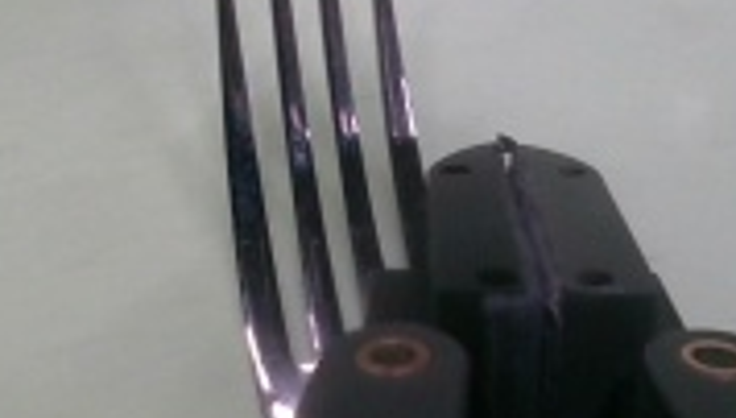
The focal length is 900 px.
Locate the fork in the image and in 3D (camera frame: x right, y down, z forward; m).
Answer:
[312, 167], at (-0.006, -0.005, 0.107)

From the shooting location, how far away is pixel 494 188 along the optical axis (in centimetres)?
9.4

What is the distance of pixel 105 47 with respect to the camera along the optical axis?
0.351 ft

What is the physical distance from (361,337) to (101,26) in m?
0.05

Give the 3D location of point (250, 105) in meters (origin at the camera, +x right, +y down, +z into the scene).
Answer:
(-0.013, -0.012, 0.108)

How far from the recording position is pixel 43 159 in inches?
4.03

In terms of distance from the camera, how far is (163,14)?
0.11 meters

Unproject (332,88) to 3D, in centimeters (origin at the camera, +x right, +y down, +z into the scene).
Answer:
(-0.4, -1.4, 11.0)

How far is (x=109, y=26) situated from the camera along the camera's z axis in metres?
0.11

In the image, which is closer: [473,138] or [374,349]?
[374,349]

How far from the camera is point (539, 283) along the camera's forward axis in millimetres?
79

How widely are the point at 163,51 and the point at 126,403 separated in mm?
40

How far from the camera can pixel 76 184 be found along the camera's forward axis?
102 millimetres

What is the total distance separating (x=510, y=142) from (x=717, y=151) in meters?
0.03

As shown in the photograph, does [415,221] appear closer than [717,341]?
No

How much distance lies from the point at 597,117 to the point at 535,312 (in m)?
0.04

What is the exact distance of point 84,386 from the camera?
9.7 centimetres
